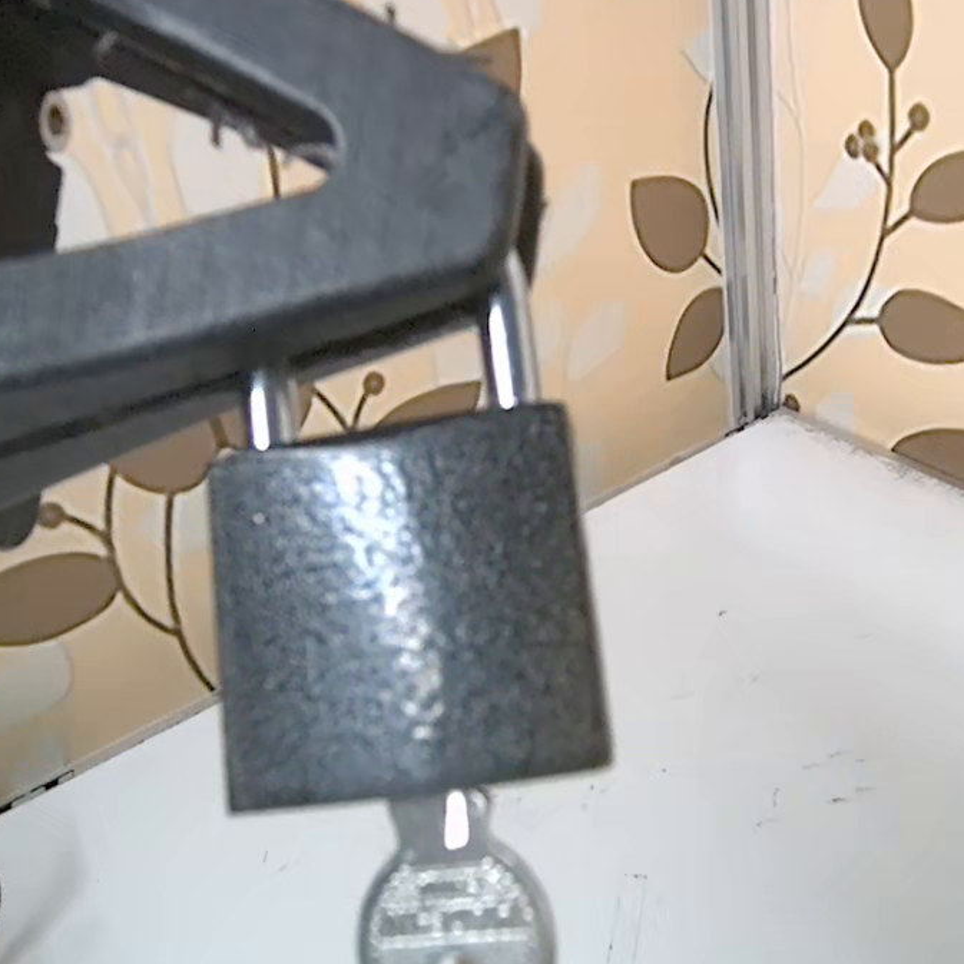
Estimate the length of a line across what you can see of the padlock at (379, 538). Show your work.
Physical size ~ 2.9 cm
Endpoints: (213, 560), (578, 513)
Size in the image = sqrt((578 - 213)**2 + (560 - 513)**2) = 368 px
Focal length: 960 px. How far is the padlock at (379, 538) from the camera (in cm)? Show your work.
Depth = focal length * physical size / size in the image = 960 * 2.9 / 368 = 7.6 cm
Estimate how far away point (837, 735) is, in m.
0.537
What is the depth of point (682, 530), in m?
0.728
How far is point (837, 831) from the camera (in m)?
0.487
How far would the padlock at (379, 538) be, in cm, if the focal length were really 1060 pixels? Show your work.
Depth = focal length * physical size / size in the image = 1060 * 2.9 / 368 = 8.4 cm
